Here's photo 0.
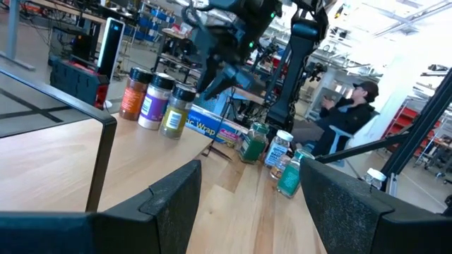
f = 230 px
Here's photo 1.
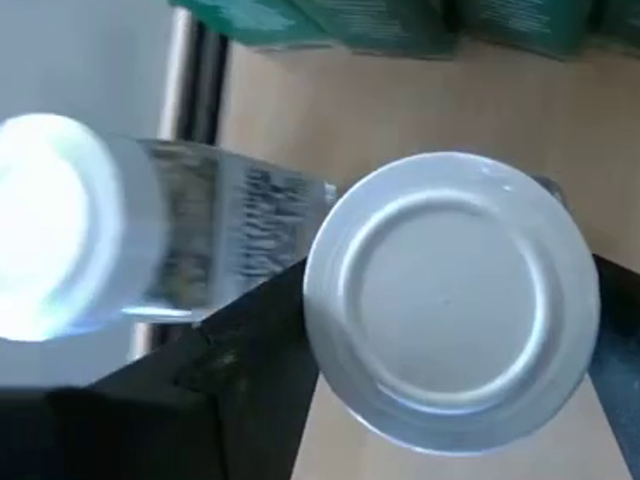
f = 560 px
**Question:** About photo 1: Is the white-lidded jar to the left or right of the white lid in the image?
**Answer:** Left

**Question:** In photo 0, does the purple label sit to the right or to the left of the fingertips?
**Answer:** Left

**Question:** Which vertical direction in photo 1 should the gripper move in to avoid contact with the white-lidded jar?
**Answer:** Down

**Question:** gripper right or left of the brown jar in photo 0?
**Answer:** Right

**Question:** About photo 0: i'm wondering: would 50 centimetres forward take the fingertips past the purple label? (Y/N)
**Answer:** Y

